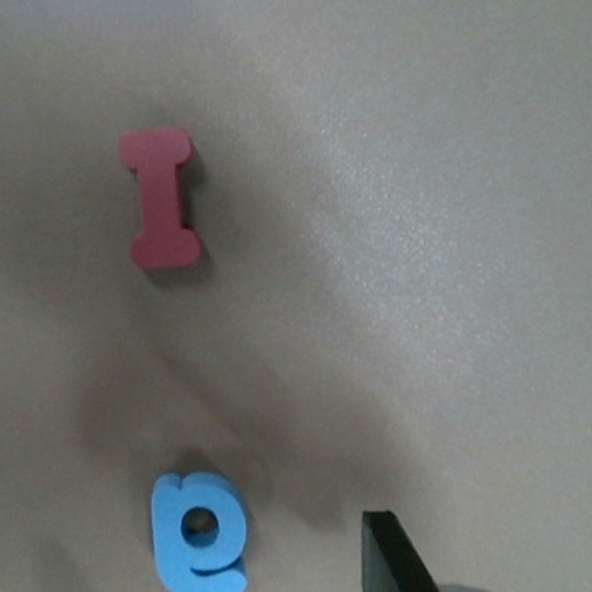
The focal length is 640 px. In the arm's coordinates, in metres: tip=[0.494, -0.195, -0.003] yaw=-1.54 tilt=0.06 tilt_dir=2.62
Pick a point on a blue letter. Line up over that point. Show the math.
Blue letter: pixel (198, 563)
Spot straight below the gripper: (176, 526)
Error right in the picture ≈ 0.006 m
Error up in the picture ≈ -0.007 m
Picture right, in the arm's axes = (cos(yaw), sin(yaw)) = (cos(-1.54), sin(-1.54)) = (0.031, -1.000)
Picture up, in the arm's axes = (-sin(yaw), cos(yaw)) = (1.000, 0.031)
Move = error right × picture right + error up × picture up = 0.006 × (0.031, -1.000) + (-0.007) × (1.000, 0.031) = (-0.007, -0.006) m
Goal = tip + move = (0.494, -0.195) + (-0.007, -0.006) = (0.487, -0.201) m
Distance to move = √((-0.007)² + (-0.006)²) = 0.009 m
Lined up already (within 0.02 m)? 0.009 < 0.02, so yes
